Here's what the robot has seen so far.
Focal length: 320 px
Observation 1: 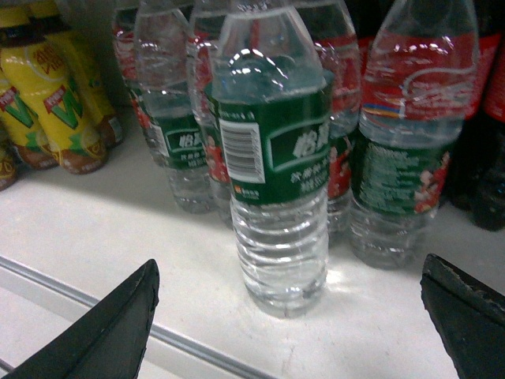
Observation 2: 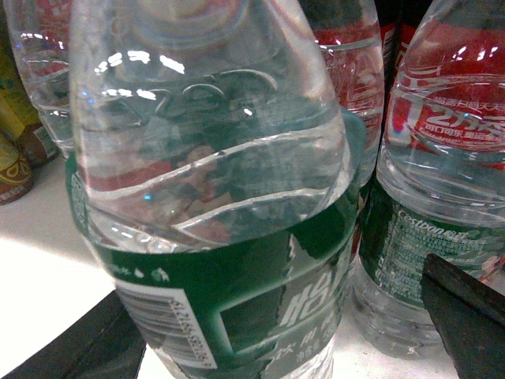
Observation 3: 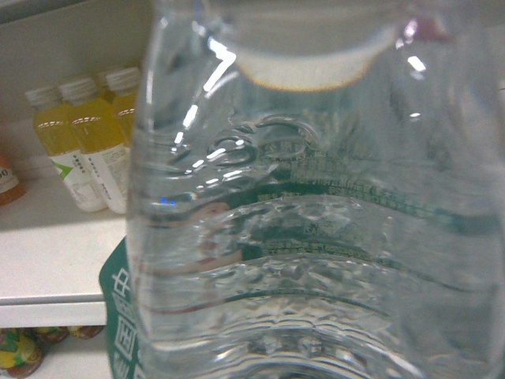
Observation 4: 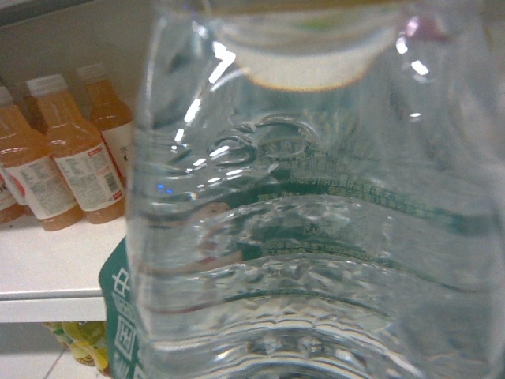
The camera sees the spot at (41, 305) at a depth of three hundred forty millimetres.
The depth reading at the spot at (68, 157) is three hundred ninety-four millimetres.
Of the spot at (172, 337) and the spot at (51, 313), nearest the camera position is the spot at (172, 337).
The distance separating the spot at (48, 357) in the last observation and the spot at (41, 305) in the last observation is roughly four hundred twenty-two millimetres.
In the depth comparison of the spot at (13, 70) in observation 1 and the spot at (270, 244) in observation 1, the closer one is the spot at (270, 244) in observation 1.
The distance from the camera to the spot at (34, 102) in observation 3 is four hundred seven millimetres.
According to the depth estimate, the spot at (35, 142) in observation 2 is three hundred sixty-seven millimetres from the camera.
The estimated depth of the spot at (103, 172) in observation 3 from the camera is four hundred nine millimetres.
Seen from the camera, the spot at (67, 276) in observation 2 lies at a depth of two hundred fifty-nine millimetres.
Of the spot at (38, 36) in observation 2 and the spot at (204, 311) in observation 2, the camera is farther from the spot at (38, 36) in observation 2.
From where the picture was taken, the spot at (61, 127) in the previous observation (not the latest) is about four hundred ten millimetres away.
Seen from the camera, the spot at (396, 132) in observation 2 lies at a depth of one hundred eighteen millimetres.
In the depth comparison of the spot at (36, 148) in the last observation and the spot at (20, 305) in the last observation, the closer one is the spot at (20, 305) in the last observation.
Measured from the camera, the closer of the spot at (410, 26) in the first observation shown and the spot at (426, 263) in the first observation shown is the spot at (426, 263) in the first observation shown.
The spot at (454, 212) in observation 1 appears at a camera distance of three hundred three millimetres.
